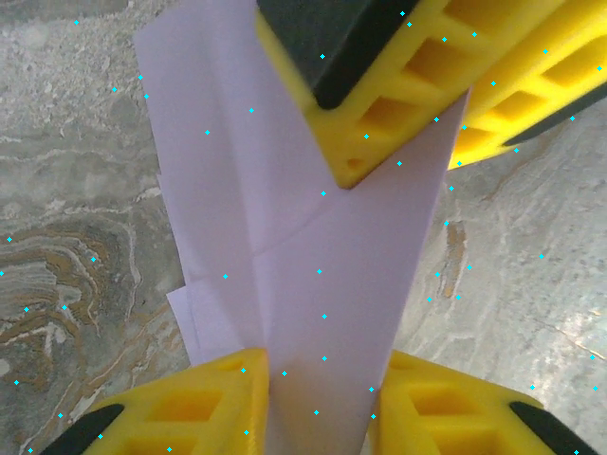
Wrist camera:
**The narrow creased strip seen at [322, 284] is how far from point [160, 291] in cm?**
~5.2 centimetres.

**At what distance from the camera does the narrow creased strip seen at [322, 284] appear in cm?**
~9.5 centimetres.

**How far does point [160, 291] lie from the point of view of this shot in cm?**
~11.3 centimetres.

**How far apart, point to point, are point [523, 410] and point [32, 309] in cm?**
~13.2 centimetres.

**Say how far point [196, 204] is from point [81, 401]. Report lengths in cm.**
~6.6 centimetres.

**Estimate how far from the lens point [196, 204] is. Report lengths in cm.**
~12.0 centimetres.

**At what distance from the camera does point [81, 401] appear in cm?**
~10.5 centimetres.

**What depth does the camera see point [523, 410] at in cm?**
~6.0 centimetres.

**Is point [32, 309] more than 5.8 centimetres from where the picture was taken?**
Yep.

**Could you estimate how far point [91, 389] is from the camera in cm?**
~10.6 centimetres.

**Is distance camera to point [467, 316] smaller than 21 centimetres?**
Yep.

